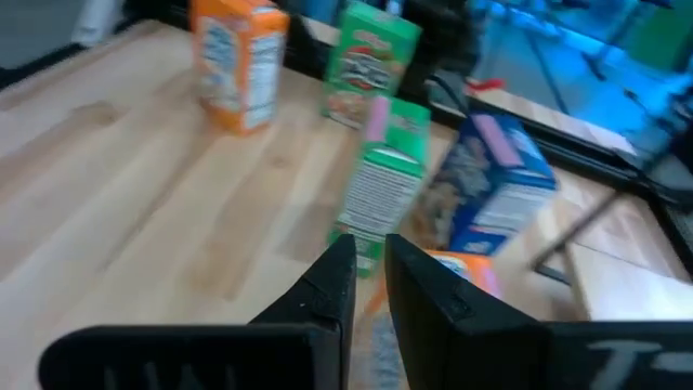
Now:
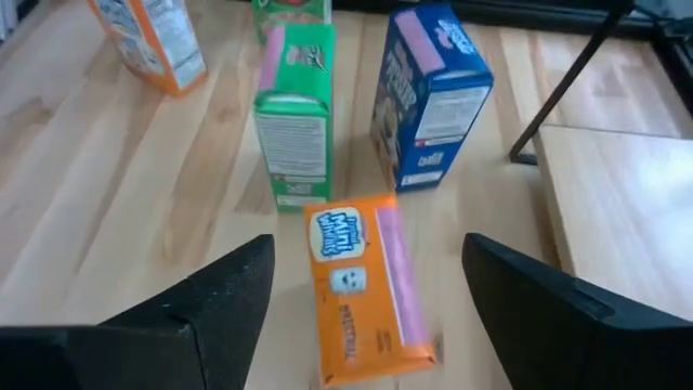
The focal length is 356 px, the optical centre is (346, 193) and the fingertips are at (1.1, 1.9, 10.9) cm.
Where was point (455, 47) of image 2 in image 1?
[528, 151]
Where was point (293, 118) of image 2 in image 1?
[392, 172]
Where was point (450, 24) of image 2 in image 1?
[523, 134]
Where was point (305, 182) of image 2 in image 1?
[365, 239]
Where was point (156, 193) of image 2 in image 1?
[199, 217]
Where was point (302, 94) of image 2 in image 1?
[405, 154]
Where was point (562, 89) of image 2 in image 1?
[587, 219]
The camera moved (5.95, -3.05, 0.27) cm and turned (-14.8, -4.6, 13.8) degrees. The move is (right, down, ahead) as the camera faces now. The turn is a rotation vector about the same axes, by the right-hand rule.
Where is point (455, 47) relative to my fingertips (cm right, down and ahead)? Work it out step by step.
In image 1: (528, 151)
Lens distortion: small
Without the rotation = (528, 151) rotated by (14.8, 4.6, -13.8) degrees = (554, -5)
Parallax in x = 554 - 455 = 99 px
Pixels from centre = 554 - 346 = 208 px
Depth = (focal length * move right - pixels from centre * move ahead) / parallax = (356 * 5.95 - 208 * 0.27) / 99 = (2118.2 - 56.16) / 99 = 2062.04 / 99 = 20.8 cm
Right of the camera = (x - centre x) * depth / focal length = (455 - 346) * 20.8 / 356 = 6.4 cm
Down from the camera = (y - centre y) * depth / focal length = (47 - 193) * 20.8 / 356 = -8.5 cm
Offset = (right, down, depth) - fingertips = (6.4, -8.5, 20.8) - (1.1, 1.9, 10.9) = (5.3, -10.4, 9.9) cm
Between the fingers? no
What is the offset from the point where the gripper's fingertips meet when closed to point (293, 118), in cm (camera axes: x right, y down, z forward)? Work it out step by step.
In image 1: (392, 172)
Lens distortion: small
Without the rotation = (392, 172) rotated by (14.8, 4.6, -13.8) degrees = (406, 61)
Parallax in x = 406 - 293 = 113 px
Pixels from centre = 406 - 346 = 60 px
Depth = (focal length * move right - pixels from centre * move ahead) / parallax = (356 * 5.95 - 60 * 0.27) / 113 = (2118.2 - 16.2) / 113 = 2102 / 113 = 18.6 cm
Right of the camera = (x - centre x) * depth / focal length = (293 - 346) * 18.6 / 356 = -2.8 cm
Down from the camera = (y - centre y) * depth / focal length = (118 - 193) * 18.6 / 356 = -3.9 cm
Offset = (right, down, depth) - fingertips = (-2.8, -3.9, 18.6) - (1.1, 1.9, 10.9) = (-3.9, -5.8, 7.7) cm
Between the fingers? no
